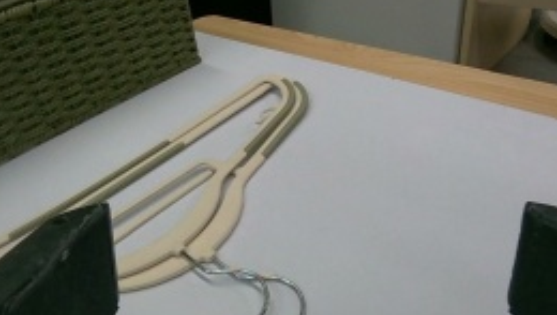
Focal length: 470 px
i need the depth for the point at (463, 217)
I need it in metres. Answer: 0.300
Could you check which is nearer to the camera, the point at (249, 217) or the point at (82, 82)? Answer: point at (249, 217)
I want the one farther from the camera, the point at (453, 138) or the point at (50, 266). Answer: point at (453, 138)
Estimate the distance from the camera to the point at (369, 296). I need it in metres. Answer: 0.259
